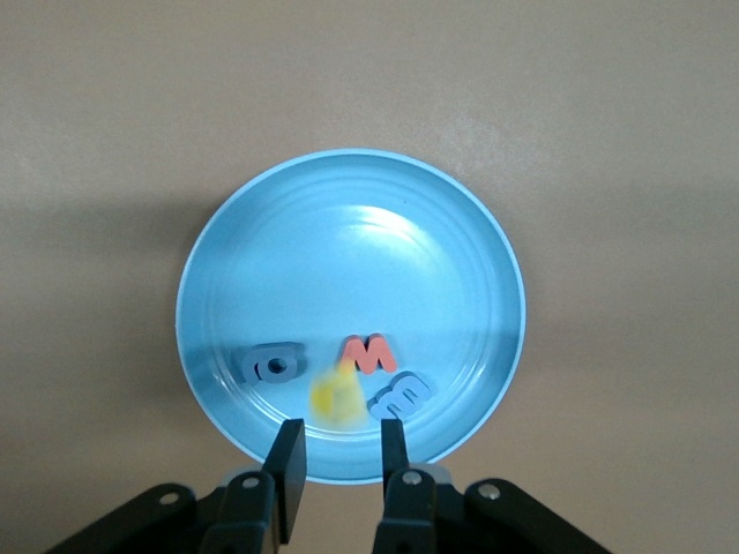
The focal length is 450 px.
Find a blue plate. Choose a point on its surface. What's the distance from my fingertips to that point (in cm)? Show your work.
Where the fingertips would meet: at (342, 441), depth ~ 16.4 cm
Blue plate: at (340, 245), depth ~ 26.3 cm
Forward = object depth - fingertip depth = 26.3 - 16.4 = 9.9 cm
Right of the fingertips ~ -0.8 cm
Down from the fingertips ~ -7.9 cm
Distance = sqrt(forward**2 + right**2 + down**2) = sqrt(9.9**2 + (-0.8)**2 + (-7.9)**2) = 12.7 cm
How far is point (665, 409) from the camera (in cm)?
31.0
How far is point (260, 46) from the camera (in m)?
0.244
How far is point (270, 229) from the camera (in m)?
0.255
